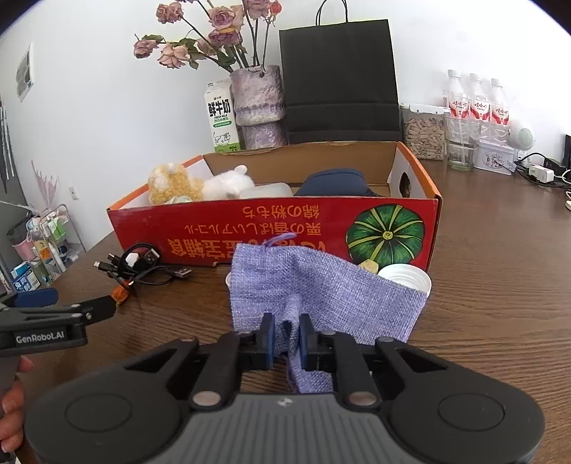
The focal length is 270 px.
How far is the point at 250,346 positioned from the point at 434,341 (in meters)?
0.127

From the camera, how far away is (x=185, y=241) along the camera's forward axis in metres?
0.242

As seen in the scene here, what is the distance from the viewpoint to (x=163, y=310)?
21.3 cm

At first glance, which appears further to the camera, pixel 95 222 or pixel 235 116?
pixel 95 222

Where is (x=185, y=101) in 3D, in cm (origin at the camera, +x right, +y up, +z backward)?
(-32.6, 50.7, -70.8)

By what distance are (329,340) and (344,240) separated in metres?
0.114

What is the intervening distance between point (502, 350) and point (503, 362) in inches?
0.41

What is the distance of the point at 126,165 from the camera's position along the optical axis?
0.930 metres

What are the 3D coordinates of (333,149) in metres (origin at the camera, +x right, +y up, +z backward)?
(0.070, 0.163, -0.371)

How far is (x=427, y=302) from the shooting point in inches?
7.08

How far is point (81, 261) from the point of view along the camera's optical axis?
12.78 inches

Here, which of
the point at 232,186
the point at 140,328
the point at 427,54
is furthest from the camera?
the point at 427,54

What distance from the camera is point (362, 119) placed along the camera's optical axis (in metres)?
0.509

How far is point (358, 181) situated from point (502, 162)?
1.539 feet

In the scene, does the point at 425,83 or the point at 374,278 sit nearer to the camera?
the point at 374,278

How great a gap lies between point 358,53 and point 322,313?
55.4 cm

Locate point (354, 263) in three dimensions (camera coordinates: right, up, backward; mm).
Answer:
(54, -4, -206)

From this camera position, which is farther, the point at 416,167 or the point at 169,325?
the point at 416,167

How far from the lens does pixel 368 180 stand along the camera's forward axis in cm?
38.5

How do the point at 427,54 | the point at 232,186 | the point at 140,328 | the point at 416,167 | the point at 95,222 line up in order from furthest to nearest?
the point at 95,222 > the point at 427,54 > the point at 232,186 > the point at 416,167 > the point at 140,328

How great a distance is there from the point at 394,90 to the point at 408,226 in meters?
0.441

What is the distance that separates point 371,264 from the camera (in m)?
0.195

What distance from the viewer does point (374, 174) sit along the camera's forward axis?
37.7 centimetres
